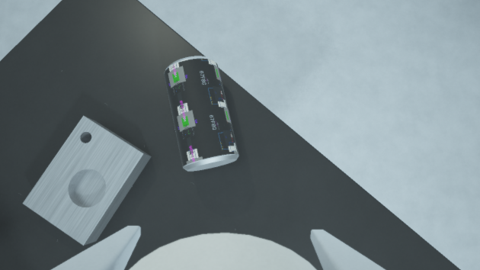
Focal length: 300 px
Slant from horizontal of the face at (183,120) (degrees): 33
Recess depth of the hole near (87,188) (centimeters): 1.2
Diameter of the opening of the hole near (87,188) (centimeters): 4.5
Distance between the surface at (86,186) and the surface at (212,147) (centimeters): 16.9
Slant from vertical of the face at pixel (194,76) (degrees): 81
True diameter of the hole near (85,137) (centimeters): 1.4
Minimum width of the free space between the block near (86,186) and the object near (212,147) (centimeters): 4.3
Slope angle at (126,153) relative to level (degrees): 0
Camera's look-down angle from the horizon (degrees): 80
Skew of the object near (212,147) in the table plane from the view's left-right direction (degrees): 77
